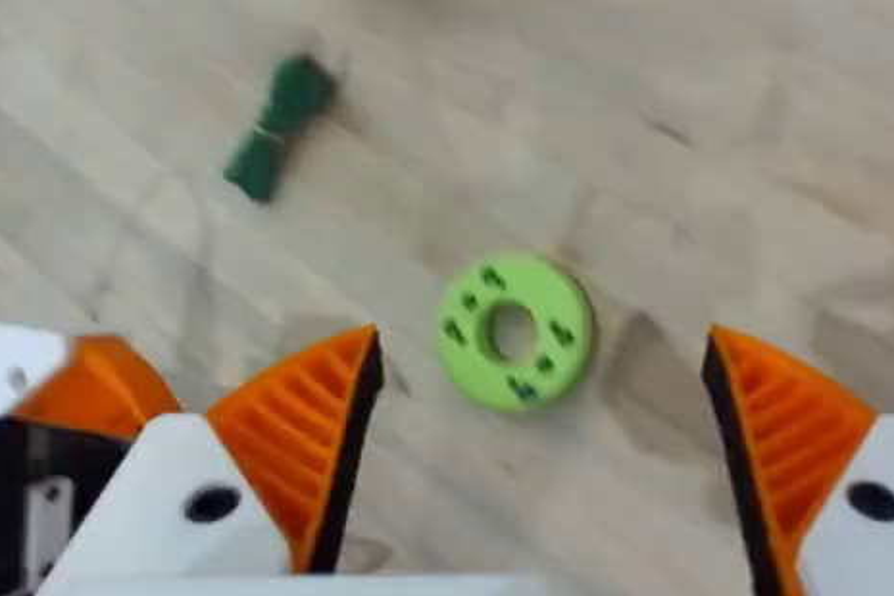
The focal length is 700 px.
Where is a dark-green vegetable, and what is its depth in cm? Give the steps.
Position in the image: (275, 125)
Edge pixels: (240, 187), (318, 64)
Span in pixels = sqrt((318 - 240)^2 + (187 - 64)^2) = 146 px
True span ≈ 9.4 cm
Depth = focal length * true span / span in pixels = 700 * 9.4 / 146 = 45.1 cm
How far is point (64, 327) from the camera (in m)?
0.559
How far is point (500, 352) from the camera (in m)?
0.406
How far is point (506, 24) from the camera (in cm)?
40.4
